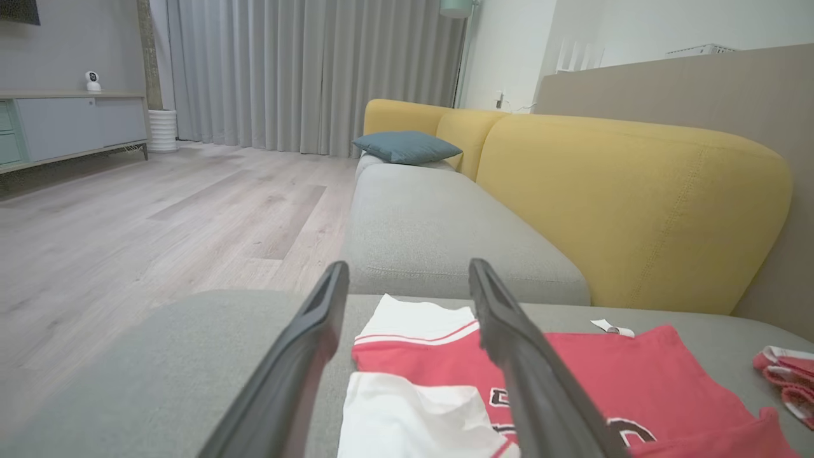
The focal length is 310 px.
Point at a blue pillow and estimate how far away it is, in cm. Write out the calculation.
Location: (408, 147)
Opposite edges: (359, 147), (458, 147)
Size in pixels = 458 − 359 = 99 px
Physical size ≈ 57.3 cm
Distance from the camera = focal length × physical size / size in pixels = 310 × 57.3 / 99 = 179.4 cm
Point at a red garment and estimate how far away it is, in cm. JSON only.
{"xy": [676, 415], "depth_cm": 29.7}
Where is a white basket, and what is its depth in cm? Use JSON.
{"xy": [162, 144], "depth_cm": 271.4}
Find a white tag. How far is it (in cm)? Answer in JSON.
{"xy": [608, 328], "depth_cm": 44.0}
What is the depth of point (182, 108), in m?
3.297
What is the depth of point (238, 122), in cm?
340.5
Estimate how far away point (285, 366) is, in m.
0.067
